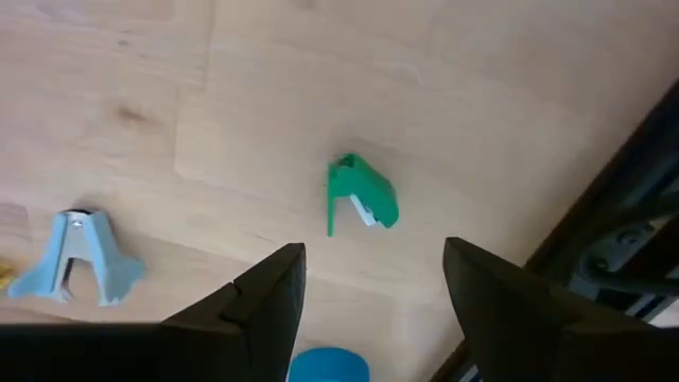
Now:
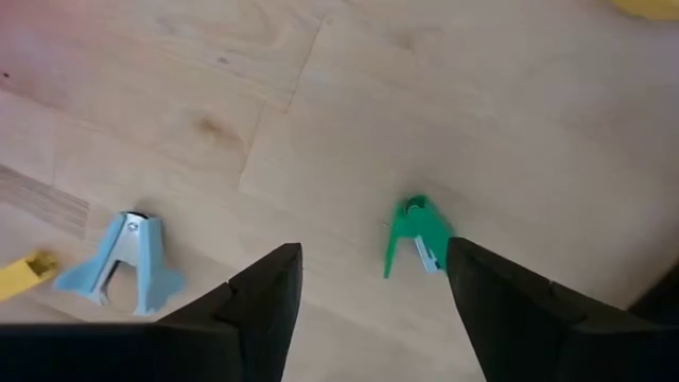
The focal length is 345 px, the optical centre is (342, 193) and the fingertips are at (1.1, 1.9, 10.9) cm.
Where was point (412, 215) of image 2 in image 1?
[342, 175]
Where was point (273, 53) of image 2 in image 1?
[173, 30]
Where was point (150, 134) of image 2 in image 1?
[68, 130]
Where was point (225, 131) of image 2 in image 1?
[145, 116]
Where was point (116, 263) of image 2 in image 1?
[70, 261]
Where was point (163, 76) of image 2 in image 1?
[65, 69]
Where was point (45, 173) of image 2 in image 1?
out of view
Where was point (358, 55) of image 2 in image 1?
[262, 24]
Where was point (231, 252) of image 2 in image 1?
[184, 232]
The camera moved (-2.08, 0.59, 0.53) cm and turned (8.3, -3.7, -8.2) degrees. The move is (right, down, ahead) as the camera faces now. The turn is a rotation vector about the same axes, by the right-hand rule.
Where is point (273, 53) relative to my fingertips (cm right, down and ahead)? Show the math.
Match in image 1: (173, 30)
Lens distortion: small
Corrected for the turn = (173, 30) rotated by (-8.3, 3.7, 8.2) degrees = (228, 72)
Parallax in x = 228 − 273 = -45 px
Pixels from centre = 228 − 342 = -114 px
Depth = (focal length × move right − pixels from centre × move ahead) / parallax = (345 × (-2.08) − (-114) × 0.53) / (-45) = (-717.6 − (-60.42)) / (-45) = -657.18 / (-45) = 14.6 cm
Right of the camera = (x − centre x) × depth / focal length = (273 − 342) × 14.6 / 345 = -2.9 cm
Down from the camera = (y − centre y) × depth / focal length = (53 − 193) × 14.6 / 345 = -5.9 cm
From the fingertips = (right, down, depth) − fingertips = (-2.9, -5.9, 14.6) − (1.1, 1.9, 10.9) = (-4.0, -7.8, 3.7) cm
Would closing now pinch that exact spot? no
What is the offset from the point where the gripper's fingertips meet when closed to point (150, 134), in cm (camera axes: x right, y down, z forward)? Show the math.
Match in image 1: (68, 130)
Lens distortion: small
Corrected for the turn = (68, 130) rotated by (-8.3, 3.7, 8.2) degrees = (115, 148)
Parallax in x = 115 − 150 = -35 px
Pixels from centre = 115 − 342 = -227 px
Depth = (focal length × move right − pixels from centre × move ahead) / parallax = (345 × (-2.08) − (-227) × 0.53) / (-35) = (-717.6 − (-120.31)) / (-35) = -597.29 / (-35) = 17.1 cm
Right of the camera = (x − centre x) × depth / focal length = (150 − 342) × 17.1 / 345 = -9.5 cm
Down from the camera = (y − centre y) × depth / focal length = (134 − 193) × 17.1 / 345 = -2.9 cm
From the fingertips = (right, down, depth) − fingertips = (-9.5, -2.9, 17.1) − (1.1, 1.9, 10.9) = (-10.6, -4.8, 6.2) cm
Would closing now pinch that exact spot? no
